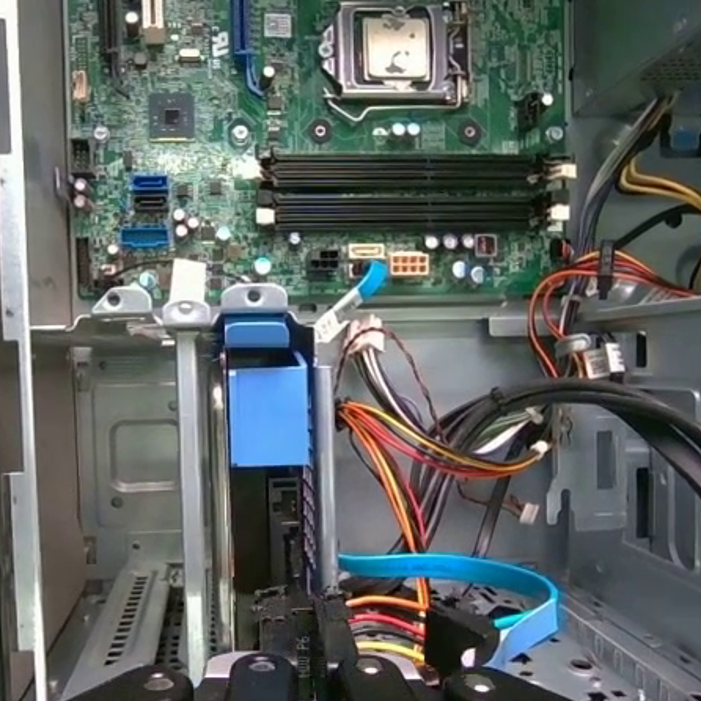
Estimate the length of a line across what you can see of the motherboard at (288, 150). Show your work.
Real size: about 24.6 cm
Opposite edges: (71, 150), (563, 150)
Apparent size = 563 - 71 = 492 px
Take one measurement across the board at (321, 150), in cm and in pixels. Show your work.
Real size: about 24.6 cm
Opposite edges: (71, 150), (561, 150)
Apparent size = 561 - 71 = 490 px
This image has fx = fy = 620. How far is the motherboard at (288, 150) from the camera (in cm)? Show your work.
Distance = focal length * real size / apparent size = 620 * 24.6 / 492 = 31.0 cm
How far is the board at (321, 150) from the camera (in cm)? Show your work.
Distance = focal length * real size / apparent size = 620 * 24.6 / 490 = 31.1 cm
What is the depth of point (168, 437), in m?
0.322
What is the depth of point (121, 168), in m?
0.302
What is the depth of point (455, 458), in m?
0.253
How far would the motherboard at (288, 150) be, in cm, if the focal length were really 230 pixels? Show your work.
Distance = focal length * real size / apparent size = 230 * 24.6 / 492 = 11.5 cm
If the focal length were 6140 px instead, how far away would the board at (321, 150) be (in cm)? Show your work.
Distance = focal length * real size / apparent size = 6140 * 24.6 / 490 = 308.3 cm
